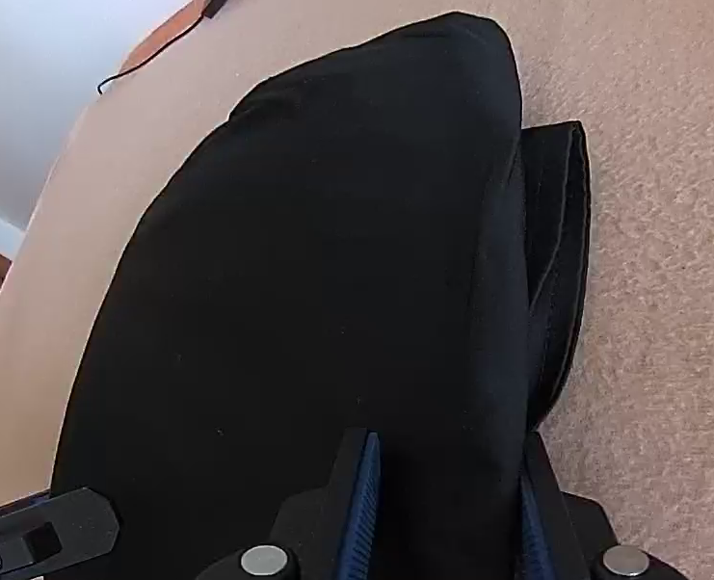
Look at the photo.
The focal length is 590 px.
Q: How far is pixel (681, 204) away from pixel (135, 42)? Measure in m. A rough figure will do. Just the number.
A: 0.72
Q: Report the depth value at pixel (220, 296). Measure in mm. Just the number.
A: 165
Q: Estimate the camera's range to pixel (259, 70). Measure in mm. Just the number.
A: 321
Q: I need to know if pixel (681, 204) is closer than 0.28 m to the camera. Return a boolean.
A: True
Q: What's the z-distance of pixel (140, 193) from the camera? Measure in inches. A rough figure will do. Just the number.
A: 14
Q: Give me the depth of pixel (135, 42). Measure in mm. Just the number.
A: 677
